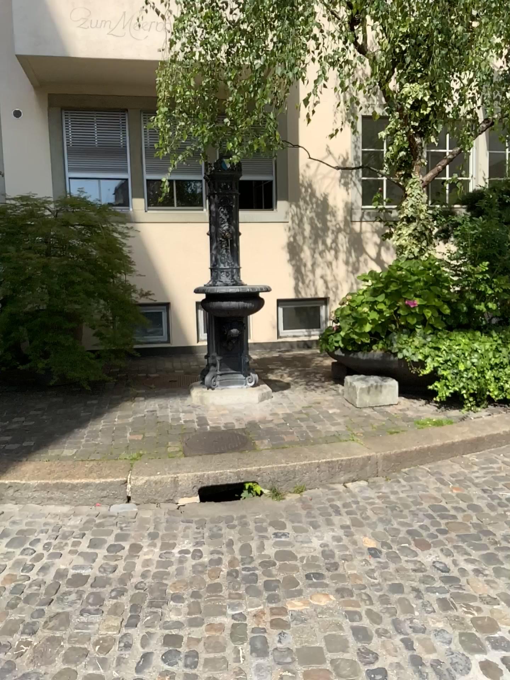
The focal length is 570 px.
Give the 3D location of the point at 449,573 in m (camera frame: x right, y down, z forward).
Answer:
(0.83, 1.02, 2.46)

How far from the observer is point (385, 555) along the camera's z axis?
264 cm

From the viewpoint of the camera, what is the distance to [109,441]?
4164 mm

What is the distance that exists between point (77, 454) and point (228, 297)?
1.67m

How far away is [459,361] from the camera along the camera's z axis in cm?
461

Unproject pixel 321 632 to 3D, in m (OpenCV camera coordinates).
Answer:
(0.24, 1.08, 2.08)

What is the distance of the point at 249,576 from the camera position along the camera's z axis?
249 centimetres

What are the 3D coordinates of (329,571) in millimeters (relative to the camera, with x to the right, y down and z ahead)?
(324, 1029, 2508)

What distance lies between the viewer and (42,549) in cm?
274

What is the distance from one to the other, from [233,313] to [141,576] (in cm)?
253

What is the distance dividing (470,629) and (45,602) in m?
1.65

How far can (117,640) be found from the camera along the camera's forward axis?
2.06 m

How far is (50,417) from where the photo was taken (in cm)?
461

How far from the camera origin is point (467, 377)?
4582mm

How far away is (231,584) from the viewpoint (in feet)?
7.97

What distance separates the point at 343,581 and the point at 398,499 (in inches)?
39.7
